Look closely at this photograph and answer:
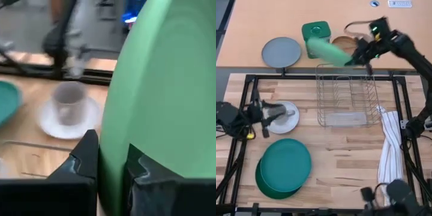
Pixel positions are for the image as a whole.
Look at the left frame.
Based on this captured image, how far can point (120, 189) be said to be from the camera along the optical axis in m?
0.072

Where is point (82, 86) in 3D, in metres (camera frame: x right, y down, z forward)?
(-0.079, -0.065, 0.580)

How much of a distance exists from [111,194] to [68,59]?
0.695 meters

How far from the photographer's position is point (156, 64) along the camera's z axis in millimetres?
136

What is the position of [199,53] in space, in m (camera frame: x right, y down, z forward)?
(0.072, -0.043, 0.167)

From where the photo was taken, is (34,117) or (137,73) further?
(34,117)

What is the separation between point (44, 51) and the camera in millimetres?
653

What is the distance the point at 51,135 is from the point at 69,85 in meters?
0.159

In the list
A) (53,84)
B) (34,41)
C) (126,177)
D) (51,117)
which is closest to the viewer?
(126,177)

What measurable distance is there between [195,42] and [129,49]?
0.098 meters

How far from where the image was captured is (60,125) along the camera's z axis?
1.903 ft

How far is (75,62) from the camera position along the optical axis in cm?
77.3

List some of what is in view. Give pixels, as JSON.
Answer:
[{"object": "mug", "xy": [68, 102]}]

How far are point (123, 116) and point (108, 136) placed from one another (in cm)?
1.0

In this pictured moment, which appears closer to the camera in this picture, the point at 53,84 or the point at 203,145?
the point at 203,145

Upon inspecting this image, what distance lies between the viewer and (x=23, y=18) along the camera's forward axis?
3.088m

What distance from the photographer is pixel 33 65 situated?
78.8 centimetres

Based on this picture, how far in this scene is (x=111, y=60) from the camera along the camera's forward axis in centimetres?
87.9
